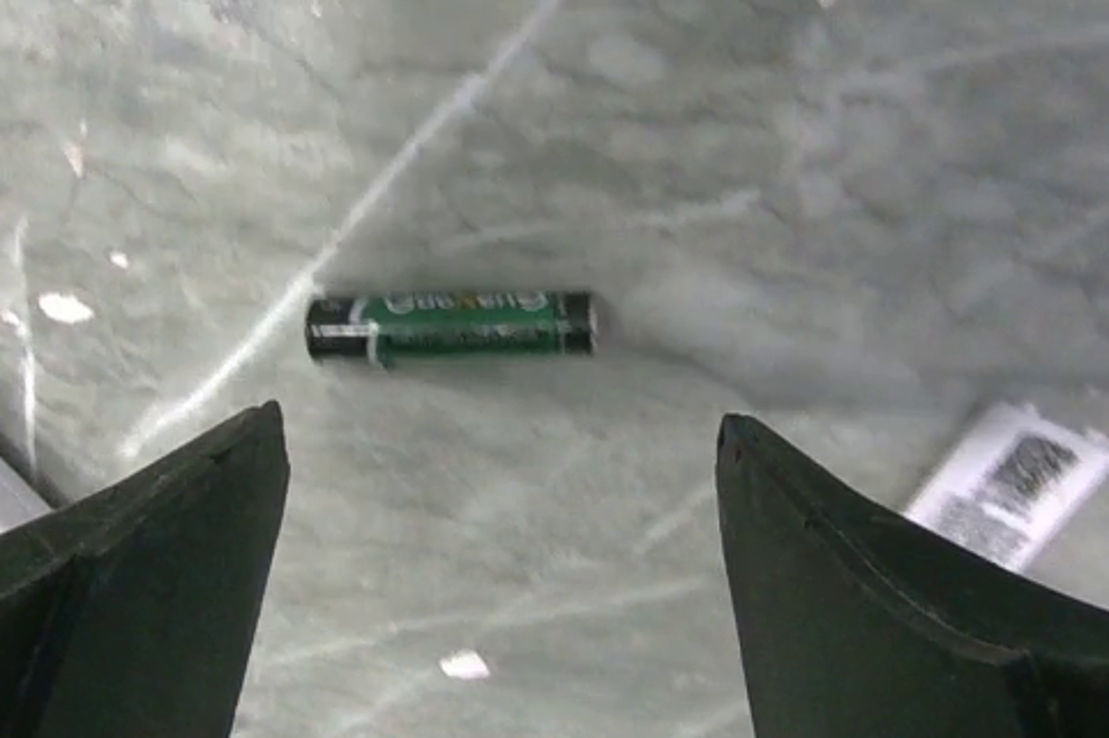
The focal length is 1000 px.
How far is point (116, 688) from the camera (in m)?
0.09
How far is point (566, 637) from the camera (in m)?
0.20
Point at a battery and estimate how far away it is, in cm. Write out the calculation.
Location: (457, 321)
Edges: (305, 332), (593, 322)
Apparent size = √((593 − 305)² + (332 − 322)²) = 288 px
Physical size ≈ 4.4 cm
Distance = focal length × physical size / apparent size = 1000 × 4.4 / 288 = 15.3 cm
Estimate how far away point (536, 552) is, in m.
0.18
